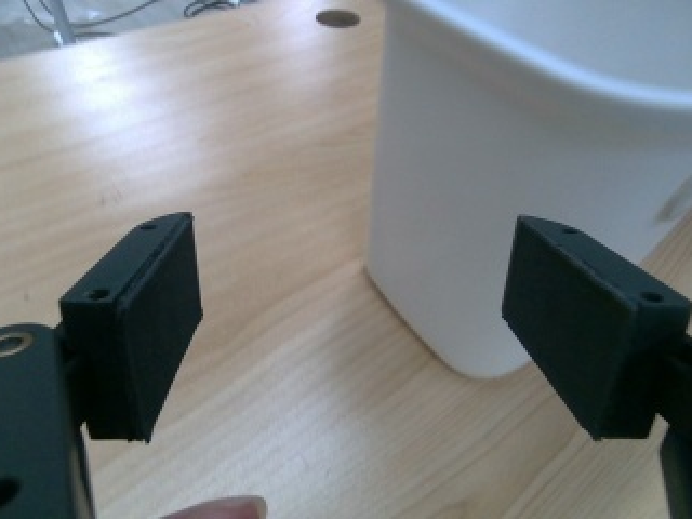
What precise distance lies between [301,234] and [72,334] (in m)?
0.217

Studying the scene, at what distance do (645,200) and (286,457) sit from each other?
6.44 inches

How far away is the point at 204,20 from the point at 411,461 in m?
0.475

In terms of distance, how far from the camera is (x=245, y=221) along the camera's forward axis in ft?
0.956

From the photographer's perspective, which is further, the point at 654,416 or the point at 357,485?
the point at 357,485

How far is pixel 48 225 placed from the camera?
0.277 meters

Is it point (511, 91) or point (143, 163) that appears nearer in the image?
point (511, 91)

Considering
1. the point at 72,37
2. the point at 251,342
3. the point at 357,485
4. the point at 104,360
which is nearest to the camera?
the point at 104,360

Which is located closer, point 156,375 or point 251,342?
point 156,375

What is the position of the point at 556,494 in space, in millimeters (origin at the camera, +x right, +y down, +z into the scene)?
(88, 98, 199)

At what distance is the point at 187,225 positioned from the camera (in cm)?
10.1

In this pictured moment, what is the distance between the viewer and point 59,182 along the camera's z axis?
304 mm

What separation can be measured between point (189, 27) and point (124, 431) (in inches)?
19.39

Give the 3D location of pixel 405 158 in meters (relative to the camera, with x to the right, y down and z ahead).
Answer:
(0.023, -0.040, 0.186)

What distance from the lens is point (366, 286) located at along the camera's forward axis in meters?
0.264

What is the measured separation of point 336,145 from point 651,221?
0.238 meters

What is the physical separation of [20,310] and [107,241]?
59 mm

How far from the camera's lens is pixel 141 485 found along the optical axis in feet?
0.612

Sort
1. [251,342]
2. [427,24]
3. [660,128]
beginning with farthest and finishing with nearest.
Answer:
[251,342] → [427,24] → [660,128]

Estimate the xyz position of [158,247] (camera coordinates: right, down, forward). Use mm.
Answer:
(-36, -2, 89)

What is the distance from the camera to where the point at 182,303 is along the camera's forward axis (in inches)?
3.85

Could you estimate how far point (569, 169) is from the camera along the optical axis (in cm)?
13.4

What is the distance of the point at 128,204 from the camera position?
0.294m
